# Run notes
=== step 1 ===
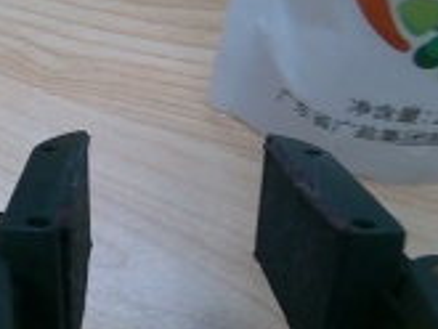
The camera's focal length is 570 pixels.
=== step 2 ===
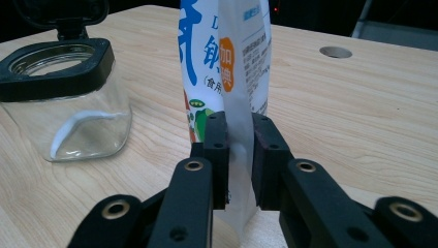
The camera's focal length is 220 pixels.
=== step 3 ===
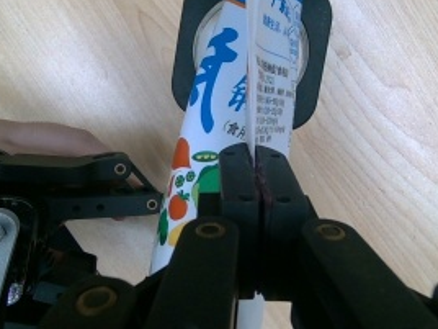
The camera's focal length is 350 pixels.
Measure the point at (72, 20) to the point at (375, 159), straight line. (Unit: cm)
roughly 24.4 cm

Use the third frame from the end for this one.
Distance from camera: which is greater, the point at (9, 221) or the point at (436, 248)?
the point at (436, 248)

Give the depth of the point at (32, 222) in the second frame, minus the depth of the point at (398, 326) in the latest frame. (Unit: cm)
10.3 cm

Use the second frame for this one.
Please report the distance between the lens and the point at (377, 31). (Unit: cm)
roughly 131.6 cm

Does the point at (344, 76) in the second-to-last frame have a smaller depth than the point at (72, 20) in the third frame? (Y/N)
N

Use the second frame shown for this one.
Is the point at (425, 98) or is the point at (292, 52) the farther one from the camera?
the point at (292, 52)

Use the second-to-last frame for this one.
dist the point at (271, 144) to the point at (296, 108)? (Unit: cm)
roughly 18.5 cm

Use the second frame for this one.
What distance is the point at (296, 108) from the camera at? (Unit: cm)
roughly 24.6 cm

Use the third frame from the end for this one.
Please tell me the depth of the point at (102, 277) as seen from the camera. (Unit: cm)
roughly 14.3 cm

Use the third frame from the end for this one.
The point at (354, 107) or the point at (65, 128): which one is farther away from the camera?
the point at (65, 128)

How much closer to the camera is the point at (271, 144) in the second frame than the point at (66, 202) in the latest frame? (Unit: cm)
7.1 cm

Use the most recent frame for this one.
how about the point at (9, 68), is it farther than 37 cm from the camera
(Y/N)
N

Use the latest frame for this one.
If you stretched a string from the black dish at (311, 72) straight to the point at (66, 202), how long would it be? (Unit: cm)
roughly 12.8 cm

